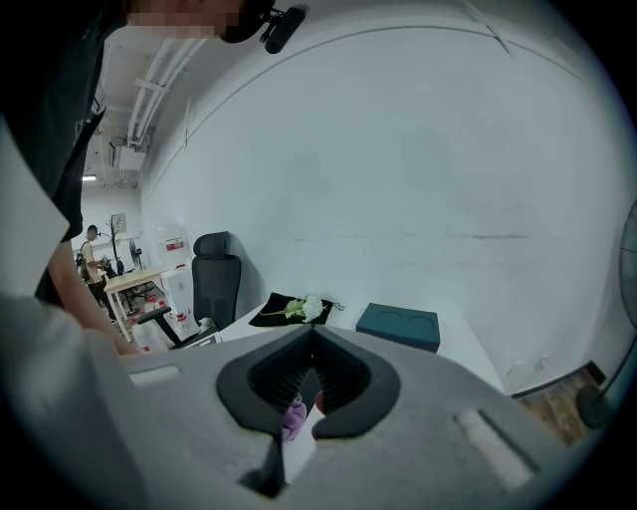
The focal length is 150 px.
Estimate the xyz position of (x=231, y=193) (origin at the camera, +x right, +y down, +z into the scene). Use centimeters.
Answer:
(-52.2, -36.8, 82.3)

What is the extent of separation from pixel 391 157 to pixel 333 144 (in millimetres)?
231

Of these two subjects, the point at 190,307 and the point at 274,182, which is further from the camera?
the point at 190,307

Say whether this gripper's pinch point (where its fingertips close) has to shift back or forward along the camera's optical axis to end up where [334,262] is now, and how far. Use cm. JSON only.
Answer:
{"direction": "forward", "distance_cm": 51.8}

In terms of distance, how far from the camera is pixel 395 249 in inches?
20.22

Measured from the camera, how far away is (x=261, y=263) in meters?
0.811

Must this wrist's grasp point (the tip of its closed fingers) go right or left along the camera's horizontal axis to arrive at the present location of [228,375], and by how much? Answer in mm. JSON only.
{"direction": "left", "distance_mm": 31}

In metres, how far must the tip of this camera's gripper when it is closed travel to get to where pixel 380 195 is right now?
0.528

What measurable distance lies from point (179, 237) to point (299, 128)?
1.473m

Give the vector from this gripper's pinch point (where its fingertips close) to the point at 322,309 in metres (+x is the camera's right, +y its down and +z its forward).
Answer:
(0.034, 0.174, 0.482)

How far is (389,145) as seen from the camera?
44.4 centimetres

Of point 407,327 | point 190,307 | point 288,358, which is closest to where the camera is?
point 288,358

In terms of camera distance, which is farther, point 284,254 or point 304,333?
point 284,254

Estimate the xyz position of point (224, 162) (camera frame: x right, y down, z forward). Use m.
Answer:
(-0.600, -0.593, 0.810)

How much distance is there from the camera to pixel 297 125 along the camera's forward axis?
568 mm

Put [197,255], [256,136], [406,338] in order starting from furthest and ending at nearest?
[197,255]
[256,136]
[406,338]

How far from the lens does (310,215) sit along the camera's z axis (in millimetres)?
631

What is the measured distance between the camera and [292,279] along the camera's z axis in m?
0.738

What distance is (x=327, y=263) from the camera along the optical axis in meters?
0.638

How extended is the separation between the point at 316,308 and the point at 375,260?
0.952 ft

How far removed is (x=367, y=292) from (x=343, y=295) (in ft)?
0.345

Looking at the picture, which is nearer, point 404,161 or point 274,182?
point 404,161

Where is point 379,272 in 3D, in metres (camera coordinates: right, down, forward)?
(0.245, 0.074, 0.553)

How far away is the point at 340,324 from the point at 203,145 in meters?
1.571

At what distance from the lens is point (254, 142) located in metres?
0.684

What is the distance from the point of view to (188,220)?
3.800ft

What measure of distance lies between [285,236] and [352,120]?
58.3cm
